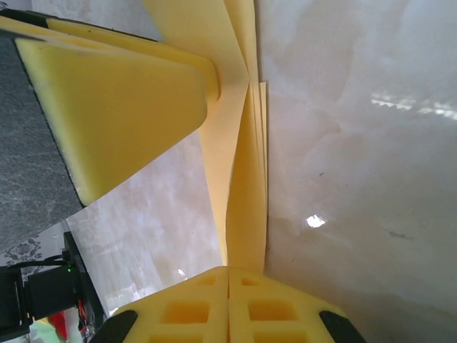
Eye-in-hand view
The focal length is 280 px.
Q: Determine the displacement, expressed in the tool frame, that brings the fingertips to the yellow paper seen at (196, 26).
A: left: 0.5 inches, up: 3.0 inches, forward: 2.0 inches
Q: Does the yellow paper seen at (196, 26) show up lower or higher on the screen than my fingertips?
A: higher
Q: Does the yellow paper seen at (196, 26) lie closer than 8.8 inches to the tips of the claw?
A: yes
